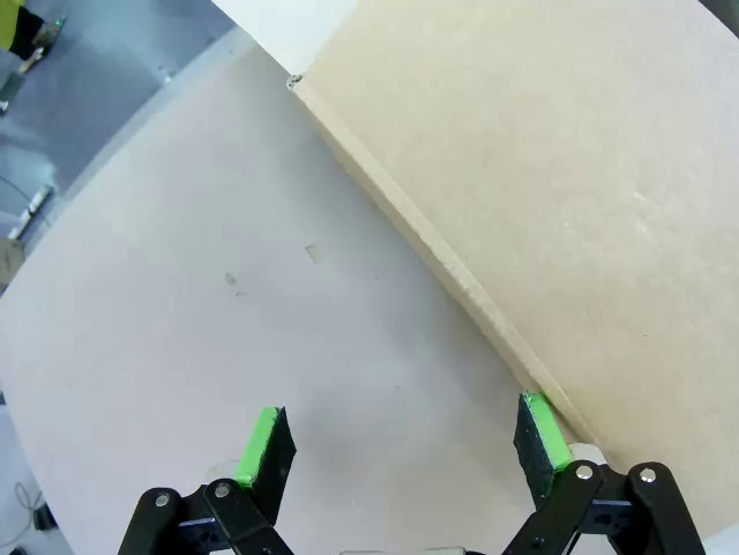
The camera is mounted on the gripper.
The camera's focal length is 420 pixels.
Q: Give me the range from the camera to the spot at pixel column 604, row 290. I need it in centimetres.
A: It's roughly 11.9 cm from the lens.
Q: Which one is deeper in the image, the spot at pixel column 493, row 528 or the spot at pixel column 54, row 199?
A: The spot at pixel column 54, row 199 is the farther one.
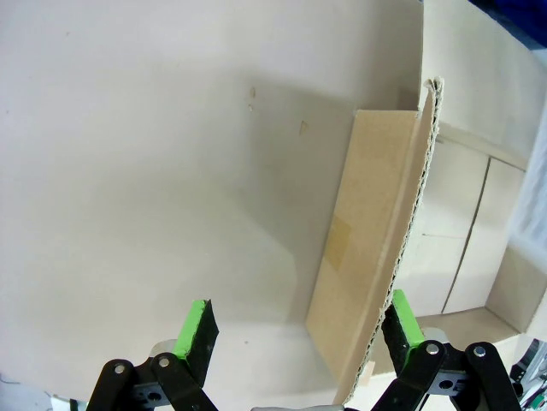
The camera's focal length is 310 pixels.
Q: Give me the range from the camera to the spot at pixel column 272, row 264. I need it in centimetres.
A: It's roughly 32.5 cm from the lens.
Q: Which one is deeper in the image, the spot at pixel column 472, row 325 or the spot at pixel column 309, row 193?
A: The spot at pixel column 472, row 325 is the farther one.
